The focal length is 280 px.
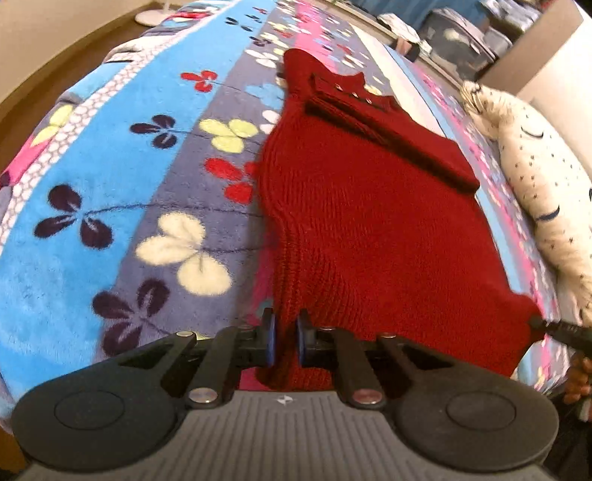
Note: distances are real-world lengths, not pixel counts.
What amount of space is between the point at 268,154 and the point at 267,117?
9.6 cm

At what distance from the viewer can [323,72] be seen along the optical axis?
17.06 inches

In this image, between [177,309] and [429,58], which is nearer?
[177,309]

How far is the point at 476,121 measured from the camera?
51.52 inches

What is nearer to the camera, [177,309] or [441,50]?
[177,309]

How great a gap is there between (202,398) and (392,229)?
0.306 m

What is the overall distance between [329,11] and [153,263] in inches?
84.06

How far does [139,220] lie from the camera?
0.193 meters

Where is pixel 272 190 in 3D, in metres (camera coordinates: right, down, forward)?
(-0.021, -0.045, 0.248)

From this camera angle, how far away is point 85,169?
0.616ft

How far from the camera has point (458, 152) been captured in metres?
0.552

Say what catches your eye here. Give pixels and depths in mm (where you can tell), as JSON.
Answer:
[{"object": "wooden floor", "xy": [79, 72]}, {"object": "long cream plush toy", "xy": [538, 191]}, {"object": "dark red knitted garment", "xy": [370, 221], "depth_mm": 313}, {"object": "flowered blanket", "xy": [108, 184], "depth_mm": 192}]

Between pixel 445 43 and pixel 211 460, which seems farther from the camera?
pixel 445 43

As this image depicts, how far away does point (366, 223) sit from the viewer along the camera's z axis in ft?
1.011

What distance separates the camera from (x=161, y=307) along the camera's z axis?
173 millimetres

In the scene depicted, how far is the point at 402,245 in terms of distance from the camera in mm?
318

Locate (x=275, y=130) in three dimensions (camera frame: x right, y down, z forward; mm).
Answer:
(-23, -127, 306)

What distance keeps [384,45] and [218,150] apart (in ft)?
5.106
